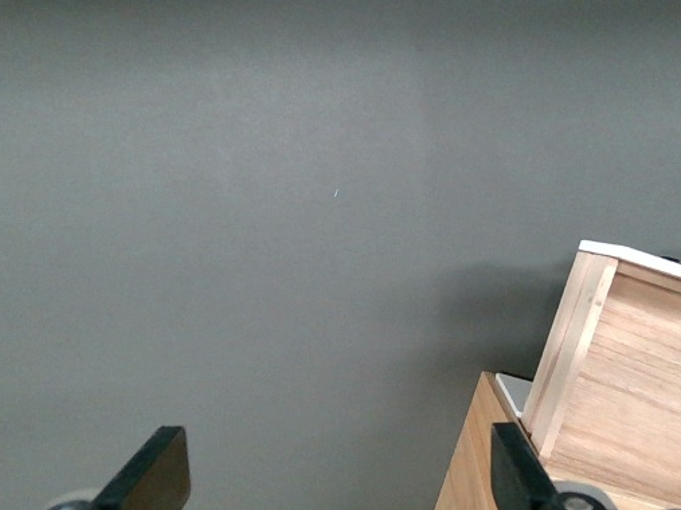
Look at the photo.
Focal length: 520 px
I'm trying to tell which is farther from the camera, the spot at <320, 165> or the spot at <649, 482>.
spot at <320, 165>

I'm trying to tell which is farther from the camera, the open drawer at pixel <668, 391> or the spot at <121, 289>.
spot at <121, 289>

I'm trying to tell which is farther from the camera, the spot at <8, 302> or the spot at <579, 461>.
spot at <8, 302>

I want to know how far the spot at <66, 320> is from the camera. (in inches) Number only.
24.1

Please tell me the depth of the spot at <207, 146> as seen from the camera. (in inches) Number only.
22.2

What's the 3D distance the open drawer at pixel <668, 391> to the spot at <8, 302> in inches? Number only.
27.0

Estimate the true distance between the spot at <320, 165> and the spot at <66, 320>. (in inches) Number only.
13.4

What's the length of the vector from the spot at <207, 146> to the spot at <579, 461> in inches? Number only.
18.6

